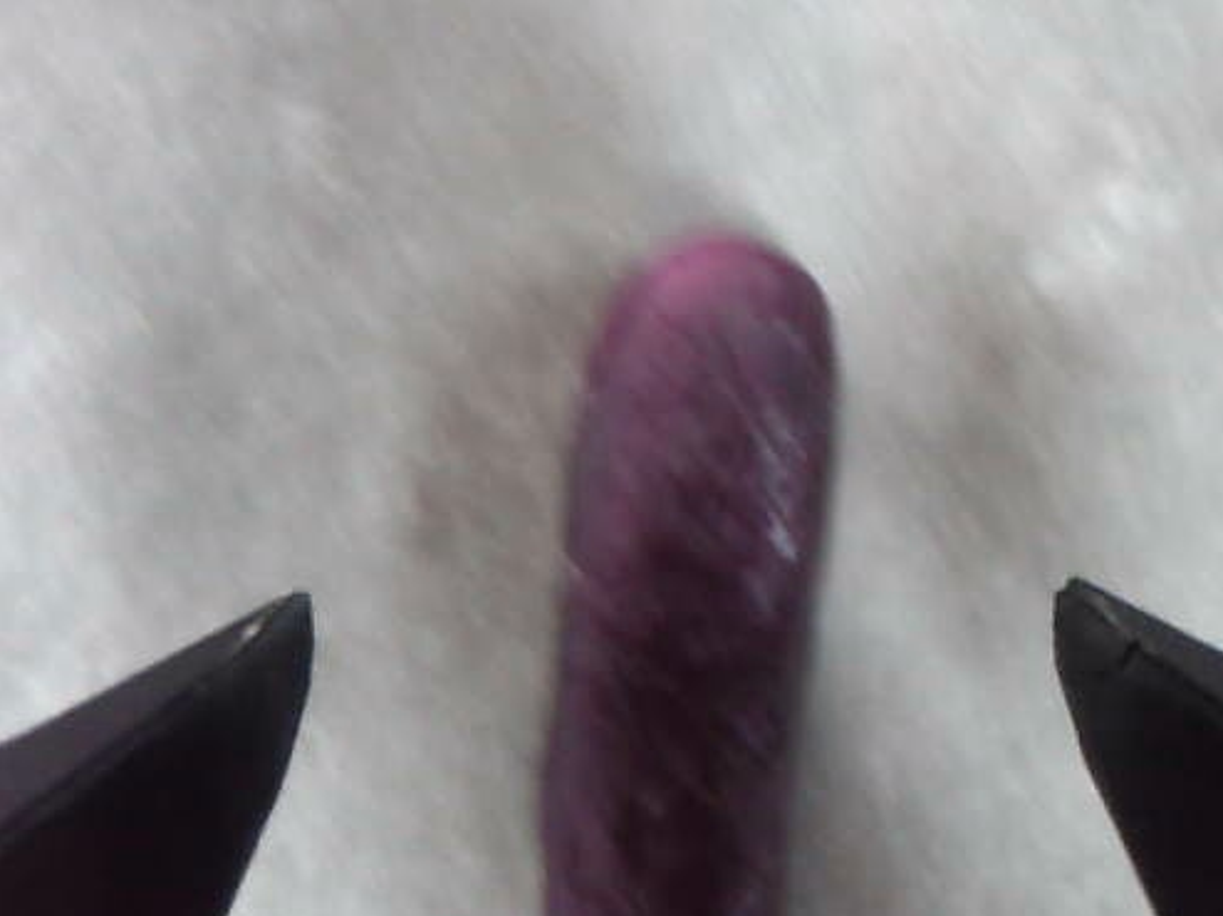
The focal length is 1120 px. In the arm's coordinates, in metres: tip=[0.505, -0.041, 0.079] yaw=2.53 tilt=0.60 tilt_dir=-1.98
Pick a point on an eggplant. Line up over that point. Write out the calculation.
Eggplant: at (689, 590)
Going straight down, the gripper lands at: (713, 627)
Error right in the picture ≈ -0.003 m
Error up in the picture ≈ 0.005 m
Picture right, in the arm's axes = (cos(yaw), sin(yaw)) = (cos(2.53), sin(2.53)) = (-0.819, 0.574)
Picture up, in the arm's axes = (-sin(yaw), cos(yaw)) = (-0.574, -0.819)
Move = error right × picture right + error up × picture up = -0.003 × (-0.819, 0.574) + 0.005 × (-0.574, -0.819) = (0.000, -0.006) m
Target = tip + move = (0.505, -0.041) + (0.000, -0.006) = (0.505, -0.047) m
Distance to move = √(0.000² + (-0.006)²) = 0.006 m
Lined up already (within 0.02 m)? 0.006 < 0.02, so yes
